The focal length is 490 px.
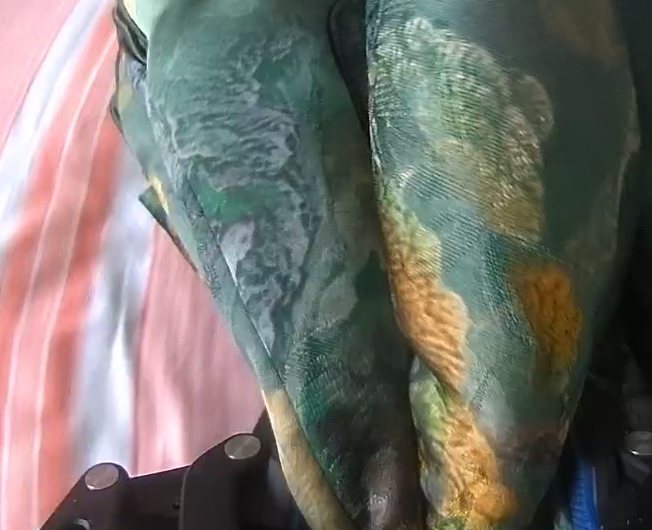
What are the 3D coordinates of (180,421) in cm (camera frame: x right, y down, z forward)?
(-5.7, 5.8, 17.6)

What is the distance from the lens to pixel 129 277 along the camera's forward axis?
201 mm

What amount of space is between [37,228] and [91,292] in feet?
0.146

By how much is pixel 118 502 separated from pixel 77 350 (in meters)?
0.128

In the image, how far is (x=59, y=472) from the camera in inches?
6.16

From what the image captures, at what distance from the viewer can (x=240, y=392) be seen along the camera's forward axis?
18.7 cm

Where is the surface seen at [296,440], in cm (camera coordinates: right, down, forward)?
(-0.6, 2.8, 7.6)

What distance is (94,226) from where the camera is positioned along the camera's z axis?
209mm

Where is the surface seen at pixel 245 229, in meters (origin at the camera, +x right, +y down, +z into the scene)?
(-0.013, -0.006, 0.081)

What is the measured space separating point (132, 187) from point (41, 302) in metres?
0.070

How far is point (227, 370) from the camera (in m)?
0.190

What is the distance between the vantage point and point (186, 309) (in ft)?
0.653

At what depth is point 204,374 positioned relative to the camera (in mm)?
187

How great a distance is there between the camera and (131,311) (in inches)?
7.63

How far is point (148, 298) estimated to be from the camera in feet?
0.649
